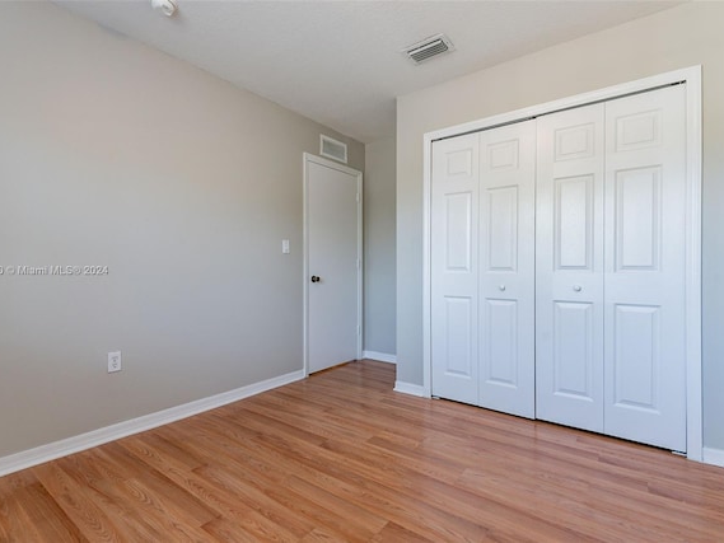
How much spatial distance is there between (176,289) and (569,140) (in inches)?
107

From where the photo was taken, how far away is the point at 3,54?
1.77 metres

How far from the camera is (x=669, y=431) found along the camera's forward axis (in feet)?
6.69

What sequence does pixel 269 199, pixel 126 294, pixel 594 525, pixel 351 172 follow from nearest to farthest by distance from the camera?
pixel 594 525 → pixel 126 294 → pixel 269 199 → pixel 351 172

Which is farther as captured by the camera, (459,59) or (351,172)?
(351,172)

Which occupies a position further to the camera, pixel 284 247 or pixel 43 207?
pixel 284 247

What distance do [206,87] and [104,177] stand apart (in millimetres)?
1017

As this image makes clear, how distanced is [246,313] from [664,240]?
2.75m

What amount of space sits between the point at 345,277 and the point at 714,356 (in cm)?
283

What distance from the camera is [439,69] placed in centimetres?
262

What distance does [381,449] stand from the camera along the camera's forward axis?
205 cm

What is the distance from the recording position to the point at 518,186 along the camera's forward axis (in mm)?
2503

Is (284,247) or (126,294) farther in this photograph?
(284,247)

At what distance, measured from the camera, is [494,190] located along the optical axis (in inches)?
102

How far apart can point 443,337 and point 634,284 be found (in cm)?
123

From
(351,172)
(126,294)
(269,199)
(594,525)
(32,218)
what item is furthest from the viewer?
(351,172)

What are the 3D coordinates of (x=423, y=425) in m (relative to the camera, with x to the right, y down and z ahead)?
(0.39, 0.98, 2.38)

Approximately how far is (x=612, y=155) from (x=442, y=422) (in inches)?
75.0

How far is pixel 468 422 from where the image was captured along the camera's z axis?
2432mm

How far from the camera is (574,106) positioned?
231cm

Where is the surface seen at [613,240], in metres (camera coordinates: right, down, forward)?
(1.45, -0.18, 2.19)

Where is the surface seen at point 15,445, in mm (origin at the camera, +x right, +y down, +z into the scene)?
(-1724, 868, 1807)

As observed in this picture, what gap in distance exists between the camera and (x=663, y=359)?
206 centimetres
